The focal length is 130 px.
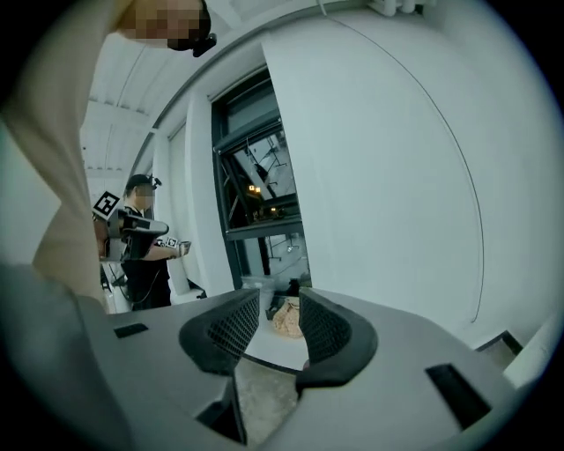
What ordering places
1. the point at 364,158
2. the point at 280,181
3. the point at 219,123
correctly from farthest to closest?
the point at 219,123
the point at 280,181
the point at 364,158

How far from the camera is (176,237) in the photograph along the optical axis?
1408 millimetres

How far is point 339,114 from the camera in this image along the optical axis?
47.0 cm

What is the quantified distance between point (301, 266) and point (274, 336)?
564 mm

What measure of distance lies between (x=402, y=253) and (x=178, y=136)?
237.0 centimetres

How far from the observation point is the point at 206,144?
1.040m

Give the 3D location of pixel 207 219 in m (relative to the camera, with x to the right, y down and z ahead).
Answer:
(-0.596, -0.040, 1.005)

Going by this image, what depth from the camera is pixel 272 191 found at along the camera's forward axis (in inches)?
36.05

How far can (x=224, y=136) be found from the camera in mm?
1248

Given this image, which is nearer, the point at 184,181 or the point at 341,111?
the point at 341,111

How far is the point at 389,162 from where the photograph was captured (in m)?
0.420

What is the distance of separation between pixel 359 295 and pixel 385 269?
0.531 feet

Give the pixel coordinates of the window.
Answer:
(260, 175)

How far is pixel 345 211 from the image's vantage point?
1.684 feet

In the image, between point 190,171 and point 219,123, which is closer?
point 190,171

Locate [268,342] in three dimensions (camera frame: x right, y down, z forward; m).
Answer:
(-0.086, 0.803, 0.735)

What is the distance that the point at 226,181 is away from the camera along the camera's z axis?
1220 mm

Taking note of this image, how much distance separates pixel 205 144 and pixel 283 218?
3.303ft
